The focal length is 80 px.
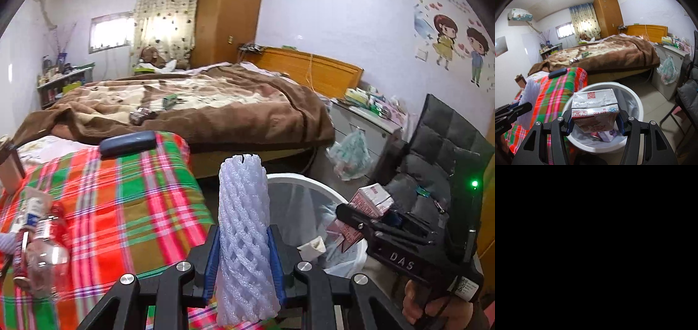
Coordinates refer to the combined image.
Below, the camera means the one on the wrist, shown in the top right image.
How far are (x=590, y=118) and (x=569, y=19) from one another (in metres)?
2.950

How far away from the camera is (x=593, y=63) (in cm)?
65.5

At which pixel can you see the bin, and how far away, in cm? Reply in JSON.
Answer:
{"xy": [638, 101], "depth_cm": 19.0}

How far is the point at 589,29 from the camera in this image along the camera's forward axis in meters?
2.159

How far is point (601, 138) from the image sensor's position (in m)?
0.234

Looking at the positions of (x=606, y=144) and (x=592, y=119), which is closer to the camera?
(x=592, y=119)

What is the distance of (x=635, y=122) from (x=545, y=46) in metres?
2.916

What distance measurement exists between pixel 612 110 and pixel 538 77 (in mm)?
903

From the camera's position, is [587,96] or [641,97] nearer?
[587,96]

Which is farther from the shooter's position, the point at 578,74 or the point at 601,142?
the point at 578,74

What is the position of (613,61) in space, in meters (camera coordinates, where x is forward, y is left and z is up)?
(0.651, -0.167, 0.195)

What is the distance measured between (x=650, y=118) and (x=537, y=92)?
81.4 centimetres

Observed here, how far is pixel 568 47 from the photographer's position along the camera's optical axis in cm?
241.6

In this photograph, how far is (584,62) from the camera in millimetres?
678

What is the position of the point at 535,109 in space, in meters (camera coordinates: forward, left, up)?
(0.251, 0.249, -0.108)

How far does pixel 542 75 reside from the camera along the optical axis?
2.459 ft

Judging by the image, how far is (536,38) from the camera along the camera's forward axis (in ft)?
5.522

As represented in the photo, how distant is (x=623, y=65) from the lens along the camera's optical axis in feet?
2.184

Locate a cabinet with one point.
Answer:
[663,89]
